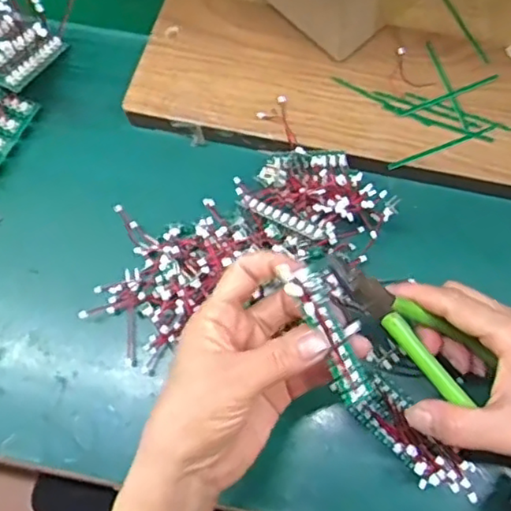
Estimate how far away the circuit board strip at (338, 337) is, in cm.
33.0
